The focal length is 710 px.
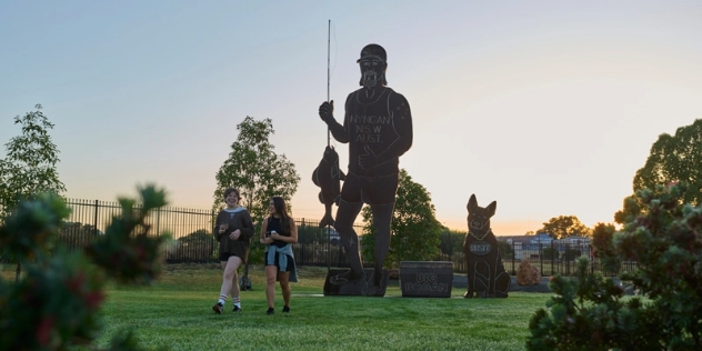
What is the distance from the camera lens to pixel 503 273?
54.1 feet

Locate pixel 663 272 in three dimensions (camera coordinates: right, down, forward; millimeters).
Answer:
(1357, 422, 3070)

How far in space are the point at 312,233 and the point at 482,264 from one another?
21860 millimetres

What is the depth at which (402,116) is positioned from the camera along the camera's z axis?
1684 cm

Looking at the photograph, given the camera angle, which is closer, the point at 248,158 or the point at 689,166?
the point at 248,158

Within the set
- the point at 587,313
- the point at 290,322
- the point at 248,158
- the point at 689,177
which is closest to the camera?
the point at 587,313

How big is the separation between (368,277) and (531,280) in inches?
453

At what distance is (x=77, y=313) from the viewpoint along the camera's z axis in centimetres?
94

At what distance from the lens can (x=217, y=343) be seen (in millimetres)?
6098

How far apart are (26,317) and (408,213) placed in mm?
28421

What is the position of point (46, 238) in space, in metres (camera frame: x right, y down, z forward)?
(-0.48, 0.10, 1.12)

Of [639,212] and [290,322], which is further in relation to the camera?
[290,322]

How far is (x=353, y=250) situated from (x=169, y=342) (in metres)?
11.5

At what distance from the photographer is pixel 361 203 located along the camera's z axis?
56.9 ft

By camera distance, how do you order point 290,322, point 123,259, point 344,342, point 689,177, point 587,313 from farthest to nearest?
point 689,177 → point 290,322 → point 344,342 → point 587,313 → point 123,259

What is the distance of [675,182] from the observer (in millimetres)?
3291

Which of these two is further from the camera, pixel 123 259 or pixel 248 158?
pixel 248 158

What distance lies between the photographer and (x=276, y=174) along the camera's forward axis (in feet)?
88.3

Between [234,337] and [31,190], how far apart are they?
1701 centimetres

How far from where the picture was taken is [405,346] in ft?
20.0

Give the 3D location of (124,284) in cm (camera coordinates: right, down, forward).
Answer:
(-39, 19, 123)

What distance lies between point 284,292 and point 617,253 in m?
6.97

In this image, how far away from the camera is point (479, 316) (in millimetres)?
9828
